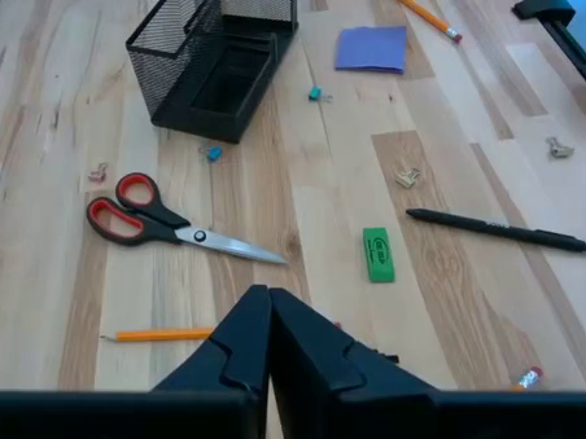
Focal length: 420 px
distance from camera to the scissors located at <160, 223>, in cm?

39.2 cm

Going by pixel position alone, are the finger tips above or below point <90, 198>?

below

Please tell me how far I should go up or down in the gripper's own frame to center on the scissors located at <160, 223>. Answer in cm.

6.7 cm down

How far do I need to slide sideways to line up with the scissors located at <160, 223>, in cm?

7.8 cm left

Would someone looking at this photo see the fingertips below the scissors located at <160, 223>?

yes

